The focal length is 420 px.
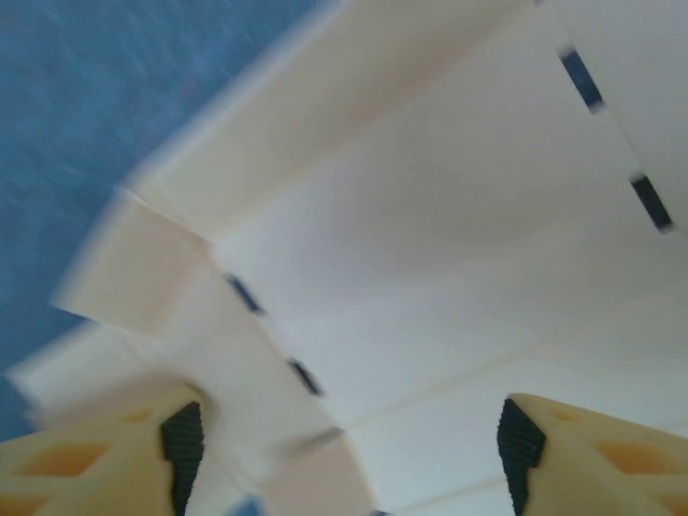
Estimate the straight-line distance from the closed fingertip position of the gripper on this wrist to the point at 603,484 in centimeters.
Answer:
5.0

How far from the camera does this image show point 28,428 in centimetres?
34.0

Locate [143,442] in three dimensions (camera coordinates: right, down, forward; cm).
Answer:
(-3.4, 3.1, 6.9)

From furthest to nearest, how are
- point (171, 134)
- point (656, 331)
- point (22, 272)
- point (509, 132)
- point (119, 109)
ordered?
point (22, 272), point (119, 109), point (171, 134), point (509, 132), point (656, 331)

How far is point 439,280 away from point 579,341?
0.06 m

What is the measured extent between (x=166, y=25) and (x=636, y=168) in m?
0.29

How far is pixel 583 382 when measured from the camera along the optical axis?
15.2cm

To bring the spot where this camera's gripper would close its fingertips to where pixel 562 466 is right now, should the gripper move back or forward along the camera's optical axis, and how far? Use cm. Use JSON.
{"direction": "back", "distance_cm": 2.7}

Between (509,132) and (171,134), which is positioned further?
(171,134)

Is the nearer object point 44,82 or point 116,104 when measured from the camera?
point 116,104

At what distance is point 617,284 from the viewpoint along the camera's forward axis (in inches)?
5.85

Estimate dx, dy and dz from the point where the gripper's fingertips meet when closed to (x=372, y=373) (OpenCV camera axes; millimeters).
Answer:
(11, 19, 96)

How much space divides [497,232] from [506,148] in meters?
0.03

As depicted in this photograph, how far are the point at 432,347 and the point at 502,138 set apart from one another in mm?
91

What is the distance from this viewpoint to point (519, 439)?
0.271 feet

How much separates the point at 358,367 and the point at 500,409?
0.06 m

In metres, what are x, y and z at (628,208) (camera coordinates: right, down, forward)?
(0.100, -0.017, 0.148)

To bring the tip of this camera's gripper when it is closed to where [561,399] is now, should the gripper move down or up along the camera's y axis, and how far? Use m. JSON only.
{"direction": "down", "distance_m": 0.018}

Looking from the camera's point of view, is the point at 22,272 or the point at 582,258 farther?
the point at 22,272

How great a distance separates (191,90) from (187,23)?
4.8cm

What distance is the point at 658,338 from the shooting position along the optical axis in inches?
5.58

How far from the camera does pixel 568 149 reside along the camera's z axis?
0.16 m

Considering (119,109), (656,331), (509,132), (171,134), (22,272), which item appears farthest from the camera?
(22,272)

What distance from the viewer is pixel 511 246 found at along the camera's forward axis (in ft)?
0.55

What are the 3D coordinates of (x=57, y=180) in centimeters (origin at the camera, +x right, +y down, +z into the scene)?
(-24.0, -6.1, 34.3)

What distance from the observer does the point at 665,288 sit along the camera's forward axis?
0.14m

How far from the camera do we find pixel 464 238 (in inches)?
6.88
